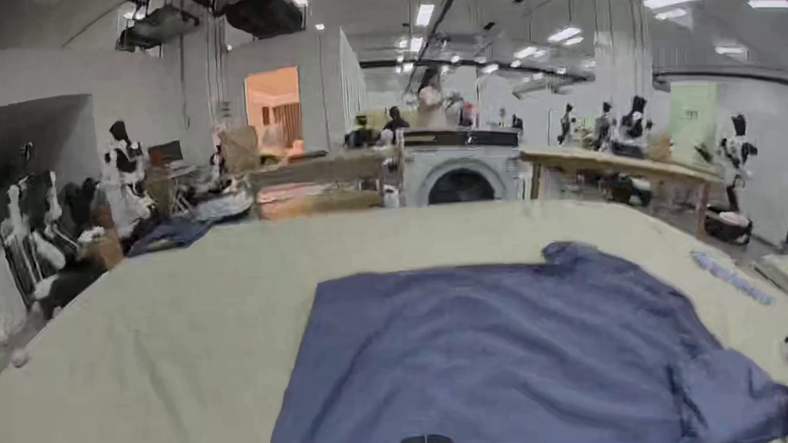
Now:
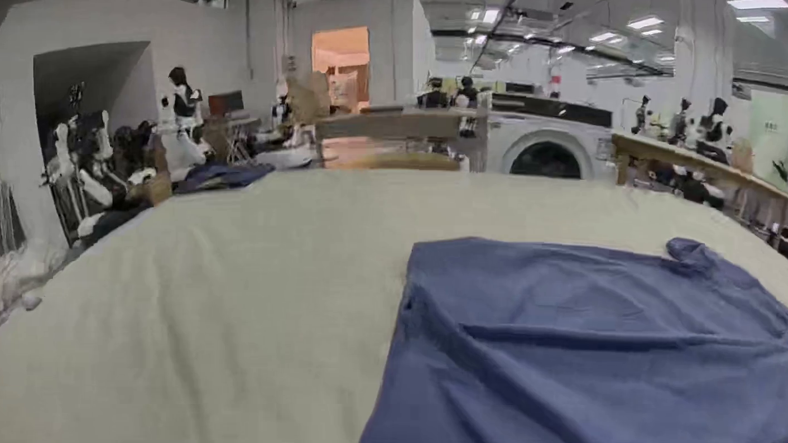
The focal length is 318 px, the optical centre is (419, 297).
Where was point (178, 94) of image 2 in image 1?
[119, 149]
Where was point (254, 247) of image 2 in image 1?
[200, 299]
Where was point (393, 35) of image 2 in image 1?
[322, 73]
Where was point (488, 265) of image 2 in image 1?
[372, 293]
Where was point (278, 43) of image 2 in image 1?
[212, 89]
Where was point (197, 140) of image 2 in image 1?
[140, 194]
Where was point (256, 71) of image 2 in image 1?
[192, 119]
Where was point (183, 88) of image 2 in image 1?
[124, 142]
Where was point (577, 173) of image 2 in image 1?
[491, 193]
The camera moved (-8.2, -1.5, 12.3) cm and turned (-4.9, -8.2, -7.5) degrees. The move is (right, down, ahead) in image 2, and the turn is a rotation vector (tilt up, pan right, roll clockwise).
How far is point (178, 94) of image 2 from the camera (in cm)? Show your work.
Match in image 1: (119, 149)
Lens distortion: too large to triangulate
Estimated depth ≈ 222.9 cm
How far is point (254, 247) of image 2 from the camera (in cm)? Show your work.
Match in image 1: (200, 299)
Lens distortion: too large to triangulate
Estimated depth ≈ 44.6 cm
